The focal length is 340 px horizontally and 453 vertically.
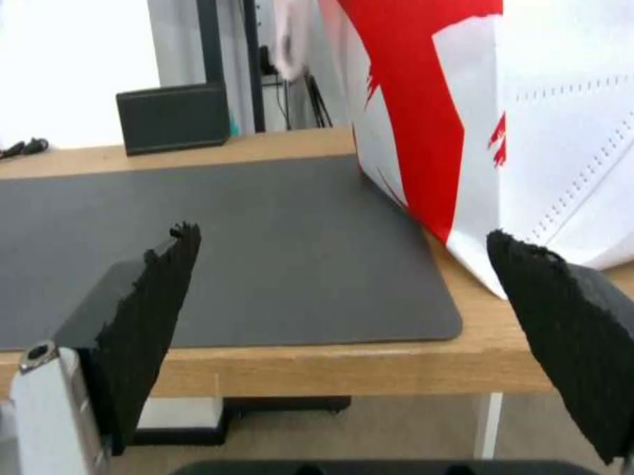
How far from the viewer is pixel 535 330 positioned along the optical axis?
0.100m

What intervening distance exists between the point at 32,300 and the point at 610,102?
1.365 ft

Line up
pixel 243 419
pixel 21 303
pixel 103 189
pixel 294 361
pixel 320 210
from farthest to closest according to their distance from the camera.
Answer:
pixel 243 419, pixel 103 189, pixel 320 210, pixel 21 303, pixel 294 361

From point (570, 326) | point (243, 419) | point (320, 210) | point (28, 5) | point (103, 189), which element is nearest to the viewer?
point (570, 326)

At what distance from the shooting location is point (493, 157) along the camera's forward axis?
0.211 metres

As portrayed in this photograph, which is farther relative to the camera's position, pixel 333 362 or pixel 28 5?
pixel 28 5

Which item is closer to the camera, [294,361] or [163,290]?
[163,290]

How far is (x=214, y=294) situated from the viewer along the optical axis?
236 millimetres

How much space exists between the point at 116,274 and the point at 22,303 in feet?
0.781

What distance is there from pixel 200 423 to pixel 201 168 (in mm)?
875

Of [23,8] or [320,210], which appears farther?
[23,8]

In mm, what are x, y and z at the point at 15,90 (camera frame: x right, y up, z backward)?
(-761, 278, -843)

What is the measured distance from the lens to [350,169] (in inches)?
18.37

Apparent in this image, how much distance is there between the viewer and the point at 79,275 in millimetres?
288

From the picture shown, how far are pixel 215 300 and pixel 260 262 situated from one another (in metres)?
0.049

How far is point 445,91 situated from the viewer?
212 millimetres

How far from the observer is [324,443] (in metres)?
1.132

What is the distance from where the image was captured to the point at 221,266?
27.0 cm

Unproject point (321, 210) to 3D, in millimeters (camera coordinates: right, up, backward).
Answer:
(5, 21, -352)

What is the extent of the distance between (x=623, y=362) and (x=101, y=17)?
100.7 centimetres

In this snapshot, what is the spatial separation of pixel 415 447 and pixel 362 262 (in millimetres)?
1019

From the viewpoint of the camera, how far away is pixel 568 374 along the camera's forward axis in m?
0.089

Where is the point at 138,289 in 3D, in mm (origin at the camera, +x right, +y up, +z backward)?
(-48, -10, -91)
